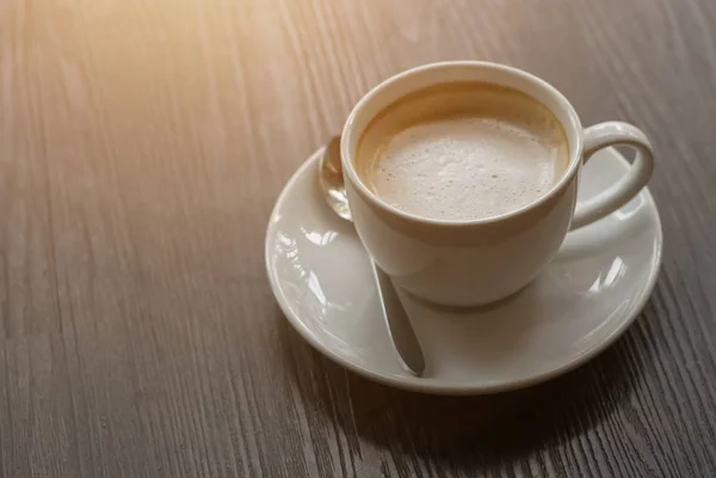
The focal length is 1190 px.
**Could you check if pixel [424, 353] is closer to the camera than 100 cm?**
Yes

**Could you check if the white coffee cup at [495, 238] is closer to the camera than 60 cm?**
Yes

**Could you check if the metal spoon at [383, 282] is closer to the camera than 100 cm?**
Yes

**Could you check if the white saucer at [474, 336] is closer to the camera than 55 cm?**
Yes

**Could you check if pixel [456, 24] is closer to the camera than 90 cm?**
Yes

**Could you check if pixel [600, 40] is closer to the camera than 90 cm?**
Yes

